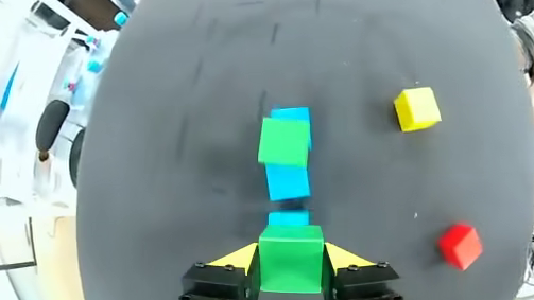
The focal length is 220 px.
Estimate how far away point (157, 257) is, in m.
0.205
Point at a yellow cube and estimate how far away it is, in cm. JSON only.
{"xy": [415, 104], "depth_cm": 16.5}
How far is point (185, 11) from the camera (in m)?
0.251
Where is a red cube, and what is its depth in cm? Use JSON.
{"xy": [461, 246], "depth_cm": 14.4}
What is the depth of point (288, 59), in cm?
21.6
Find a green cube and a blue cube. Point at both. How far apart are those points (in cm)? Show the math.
Green cube: at (283, 143), depth ~ 14.6 cm
Blue cube: at (288, 180), depth ~ 17.2 cm
Offset across the image ~ 2.7 cm
Depth offset = 17.2 - 14.6 = 2.6 cm
Distance = sqrt(offset across the image**2 + depth offset**2) = sqrt(2.7**2 + 2.6**2) = 3.7 cm
